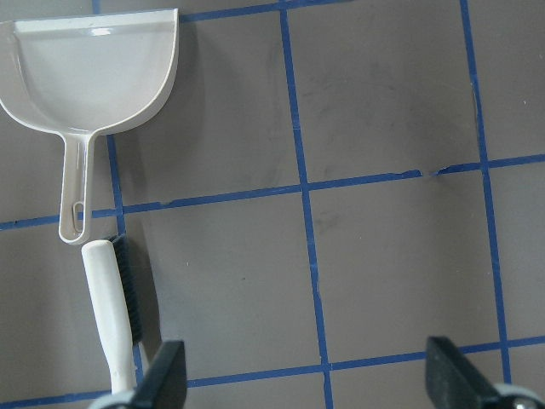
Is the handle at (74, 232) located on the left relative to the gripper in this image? Yes.
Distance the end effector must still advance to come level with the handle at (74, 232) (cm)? Approx. 30.7 centimeters.
